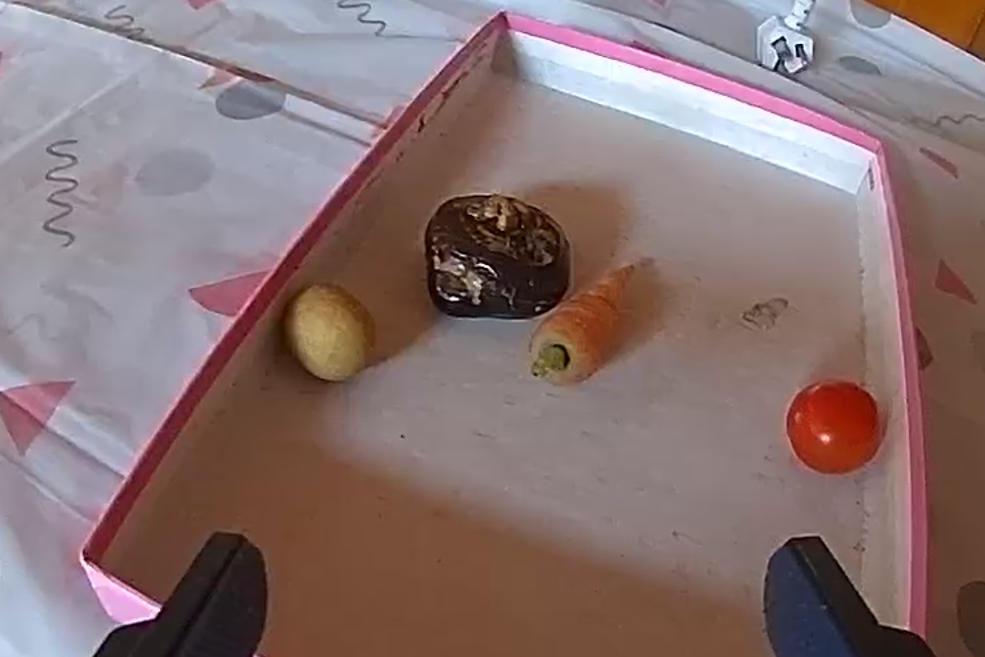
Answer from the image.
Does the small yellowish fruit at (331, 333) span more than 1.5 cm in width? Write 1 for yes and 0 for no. 1
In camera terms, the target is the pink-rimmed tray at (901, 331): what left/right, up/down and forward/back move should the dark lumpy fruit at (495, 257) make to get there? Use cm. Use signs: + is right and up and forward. 13.5, -2.2, 0.9
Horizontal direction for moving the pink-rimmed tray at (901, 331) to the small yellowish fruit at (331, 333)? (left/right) left
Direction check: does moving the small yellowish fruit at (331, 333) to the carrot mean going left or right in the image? right
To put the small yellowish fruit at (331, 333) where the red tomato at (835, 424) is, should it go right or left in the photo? right
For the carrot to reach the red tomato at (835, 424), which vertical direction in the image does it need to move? down
